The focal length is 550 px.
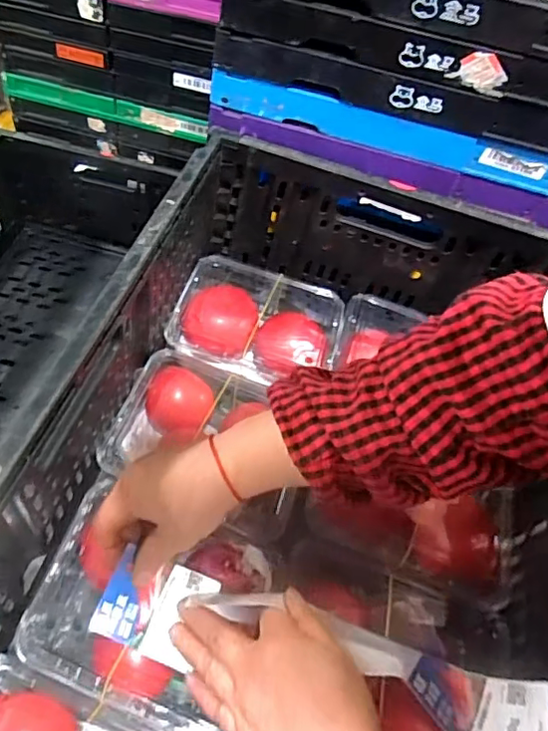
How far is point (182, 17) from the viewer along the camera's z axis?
637mm

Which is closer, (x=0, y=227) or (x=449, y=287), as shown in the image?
(x=449, y=287)

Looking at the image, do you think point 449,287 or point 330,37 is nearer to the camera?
point 330,37

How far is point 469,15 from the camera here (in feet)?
1.31

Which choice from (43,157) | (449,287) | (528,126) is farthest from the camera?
(43,157)

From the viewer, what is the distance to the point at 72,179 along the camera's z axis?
87.2 cm

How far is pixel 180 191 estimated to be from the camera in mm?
466

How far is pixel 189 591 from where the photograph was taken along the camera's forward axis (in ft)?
1.49

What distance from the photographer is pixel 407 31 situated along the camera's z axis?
420 mm

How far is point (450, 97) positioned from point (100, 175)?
0.60 m

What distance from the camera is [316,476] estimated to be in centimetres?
36.9

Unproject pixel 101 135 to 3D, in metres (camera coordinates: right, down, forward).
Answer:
(-0.280, -0.374, 0.819)

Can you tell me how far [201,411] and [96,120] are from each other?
530 millimetres

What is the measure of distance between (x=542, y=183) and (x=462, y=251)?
0.10 metres

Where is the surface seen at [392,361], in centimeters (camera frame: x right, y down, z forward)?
(7.3, -0.8, 36.4)

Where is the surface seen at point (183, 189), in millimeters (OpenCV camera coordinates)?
(-81, -160, 468)

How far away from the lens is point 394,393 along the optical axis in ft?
1.17

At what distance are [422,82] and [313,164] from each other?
0.12 m

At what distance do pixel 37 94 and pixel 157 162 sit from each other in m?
0.22

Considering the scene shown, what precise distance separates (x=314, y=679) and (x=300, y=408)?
14.7 centimetres

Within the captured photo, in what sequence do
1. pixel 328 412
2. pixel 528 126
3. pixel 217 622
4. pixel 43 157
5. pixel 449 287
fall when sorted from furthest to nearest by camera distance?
pixel 43 157 > pixel 449 287 > pixel 528 126 > pixel 217 622 > pixel 328 412

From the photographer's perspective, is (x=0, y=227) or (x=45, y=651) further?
(x=0, y=227)

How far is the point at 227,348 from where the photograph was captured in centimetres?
60.2
